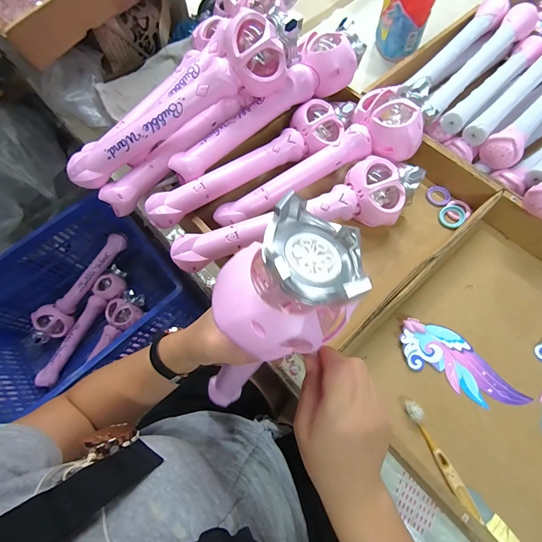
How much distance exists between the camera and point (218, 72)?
0.40 metres

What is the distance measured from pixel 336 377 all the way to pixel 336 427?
0.04 m

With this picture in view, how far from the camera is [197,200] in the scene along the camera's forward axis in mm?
432

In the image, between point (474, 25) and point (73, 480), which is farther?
point (474, 25)

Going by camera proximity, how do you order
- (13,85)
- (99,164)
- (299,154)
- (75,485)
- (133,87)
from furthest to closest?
1. (13,85)
2. (133,87)
3. (299,154)
4. (99,164)
5. (75,485)

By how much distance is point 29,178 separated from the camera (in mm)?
816

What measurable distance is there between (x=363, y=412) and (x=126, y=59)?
2.345ft

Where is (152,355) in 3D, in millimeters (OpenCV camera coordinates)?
(-126, 90, 319)

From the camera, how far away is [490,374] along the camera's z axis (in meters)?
0.40

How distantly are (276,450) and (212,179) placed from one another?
400 mm

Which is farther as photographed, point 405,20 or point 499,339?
point 405,20

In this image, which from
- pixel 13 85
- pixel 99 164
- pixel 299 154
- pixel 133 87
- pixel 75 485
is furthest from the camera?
pixel 13 85

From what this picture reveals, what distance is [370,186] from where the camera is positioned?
0.42 metres

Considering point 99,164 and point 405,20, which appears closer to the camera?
point 99,164

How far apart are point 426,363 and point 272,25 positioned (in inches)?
19.57

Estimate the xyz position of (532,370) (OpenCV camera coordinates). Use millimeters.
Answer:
(345, 132, 396)

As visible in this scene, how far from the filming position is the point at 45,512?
7.39 inches

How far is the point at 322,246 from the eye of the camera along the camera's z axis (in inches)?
7.73

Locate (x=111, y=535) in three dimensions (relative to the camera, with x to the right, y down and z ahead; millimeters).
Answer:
(-112, 186, 211)

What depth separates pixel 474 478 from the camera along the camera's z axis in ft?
1.16

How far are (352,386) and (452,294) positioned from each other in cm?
30.3

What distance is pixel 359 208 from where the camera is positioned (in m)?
0.44

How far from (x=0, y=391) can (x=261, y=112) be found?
33.68 inches
